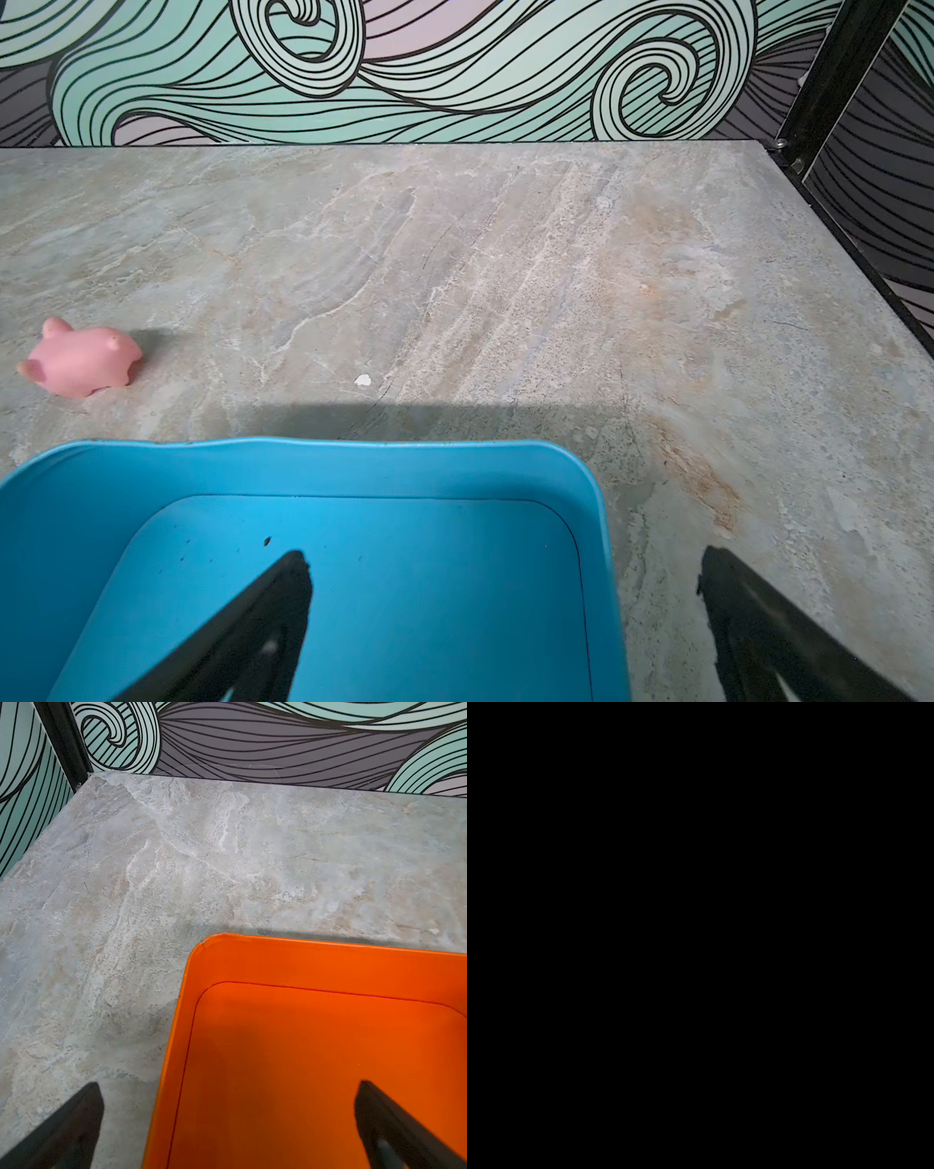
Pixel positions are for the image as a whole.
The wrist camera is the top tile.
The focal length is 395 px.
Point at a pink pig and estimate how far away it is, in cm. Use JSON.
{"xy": [81, 362], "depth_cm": 19.3}
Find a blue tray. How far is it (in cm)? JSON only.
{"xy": [291, 468], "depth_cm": 14.4}
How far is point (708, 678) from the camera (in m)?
0.136
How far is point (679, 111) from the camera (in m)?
0.391
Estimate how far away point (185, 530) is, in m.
0.163
